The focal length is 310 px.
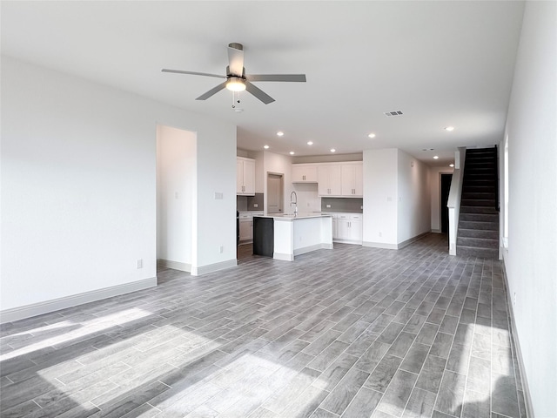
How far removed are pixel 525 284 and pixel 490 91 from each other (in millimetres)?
2864

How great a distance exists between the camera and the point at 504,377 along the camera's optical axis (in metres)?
2.32

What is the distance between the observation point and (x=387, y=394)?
2.12 metres

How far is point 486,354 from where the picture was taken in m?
2.67

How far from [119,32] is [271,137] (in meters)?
4.72

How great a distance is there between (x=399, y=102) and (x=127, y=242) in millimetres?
4344

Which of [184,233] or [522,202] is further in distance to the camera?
[184,233]

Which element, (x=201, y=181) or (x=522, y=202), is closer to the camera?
(x=522, y=202)

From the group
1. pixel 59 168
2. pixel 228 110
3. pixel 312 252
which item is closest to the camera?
pixel 59 168

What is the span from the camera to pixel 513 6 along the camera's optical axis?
7.56 ft

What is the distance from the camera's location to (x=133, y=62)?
3354 millimetres

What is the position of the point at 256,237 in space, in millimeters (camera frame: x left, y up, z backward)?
(526, -670, -7461)

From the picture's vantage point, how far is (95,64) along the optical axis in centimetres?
344

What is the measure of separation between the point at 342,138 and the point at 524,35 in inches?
194

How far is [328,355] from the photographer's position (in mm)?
2641

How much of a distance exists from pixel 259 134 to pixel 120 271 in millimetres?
4086

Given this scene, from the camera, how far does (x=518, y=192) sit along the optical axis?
2.88 m

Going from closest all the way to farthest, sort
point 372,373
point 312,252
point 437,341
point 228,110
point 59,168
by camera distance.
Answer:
point 372,373 → point 437,341 → point 59,168 → point 228,110 → point 312,252

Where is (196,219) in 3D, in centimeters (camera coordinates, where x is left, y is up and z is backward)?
(139, -17, -532)

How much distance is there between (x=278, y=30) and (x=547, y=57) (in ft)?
6.28

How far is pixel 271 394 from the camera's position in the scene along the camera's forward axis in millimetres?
2102

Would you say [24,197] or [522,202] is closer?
[522,202]

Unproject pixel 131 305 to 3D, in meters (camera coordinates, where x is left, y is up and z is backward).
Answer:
(1.81, -1.19, -3.90)
